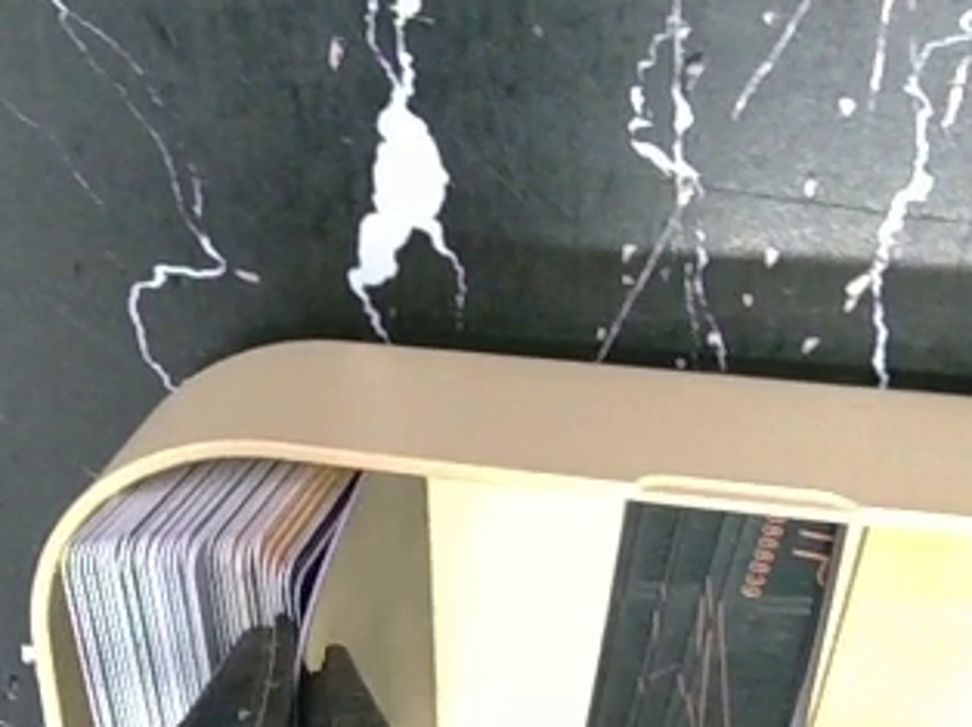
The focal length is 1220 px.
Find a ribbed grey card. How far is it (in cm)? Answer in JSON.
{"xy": [184, 607], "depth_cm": 14.9}
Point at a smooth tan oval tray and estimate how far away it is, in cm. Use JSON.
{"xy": [586, 391], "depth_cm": 16.6}
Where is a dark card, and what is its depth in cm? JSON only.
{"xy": [710, 685], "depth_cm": 19.8}
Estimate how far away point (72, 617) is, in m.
0.156
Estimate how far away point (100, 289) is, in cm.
19.6
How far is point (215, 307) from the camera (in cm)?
19.3
